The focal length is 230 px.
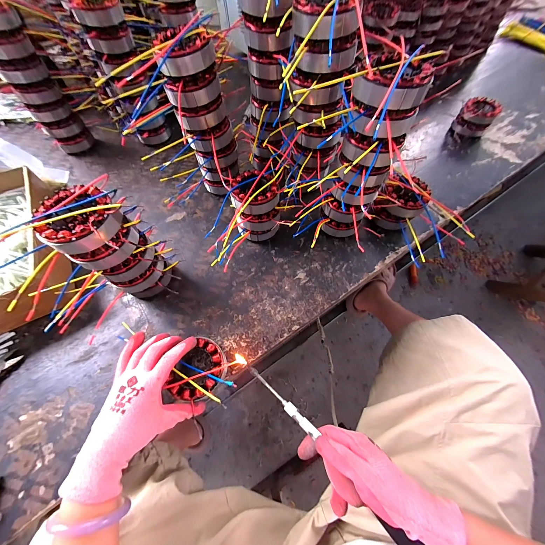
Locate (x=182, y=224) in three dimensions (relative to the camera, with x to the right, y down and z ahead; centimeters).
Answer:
(-19.9, -10.7, 50.7)

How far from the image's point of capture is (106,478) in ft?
0.748

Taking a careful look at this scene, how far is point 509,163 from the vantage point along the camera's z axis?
566mm

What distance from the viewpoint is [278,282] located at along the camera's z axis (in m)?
0.435

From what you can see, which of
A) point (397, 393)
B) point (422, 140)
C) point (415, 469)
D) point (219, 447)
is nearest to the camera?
point (415, 469)

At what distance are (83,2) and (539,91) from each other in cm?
121.6

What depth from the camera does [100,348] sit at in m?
0.379

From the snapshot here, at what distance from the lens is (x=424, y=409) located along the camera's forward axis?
0.411 m

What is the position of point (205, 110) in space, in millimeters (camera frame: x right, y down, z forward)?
(-111, -270, 381)

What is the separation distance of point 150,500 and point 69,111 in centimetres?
83.0

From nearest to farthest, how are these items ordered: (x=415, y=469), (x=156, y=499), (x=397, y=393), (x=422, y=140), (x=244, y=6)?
1. (x=156, y=499)
2. (x=244, y=6)
3. (x=415, y=469)
4. (x=397, y=393)
5. (x=422, y=140)

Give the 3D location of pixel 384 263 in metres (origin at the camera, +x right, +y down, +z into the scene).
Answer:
(0.220, -0.017, 0.448)

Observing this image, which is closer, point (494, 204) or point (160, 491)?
point (160, 491)

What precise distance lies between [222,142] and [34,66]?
460 mm

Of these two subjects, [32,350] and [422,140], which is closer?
[32,350]

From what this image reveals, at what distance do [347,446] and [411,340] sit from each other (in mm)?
382

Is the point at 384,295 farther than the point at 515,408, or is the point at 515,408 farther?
the point at 384,295

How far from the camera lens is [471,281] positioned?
0.979 m

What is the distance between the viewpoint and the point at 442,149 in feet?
2.021

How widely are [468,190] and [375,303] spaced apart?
369 millimetres

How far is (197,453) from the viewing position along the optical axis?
2.516 ft

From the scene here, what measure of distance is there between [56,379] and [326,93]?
607 mm

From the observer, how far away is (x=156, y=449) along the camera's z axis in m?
0.437
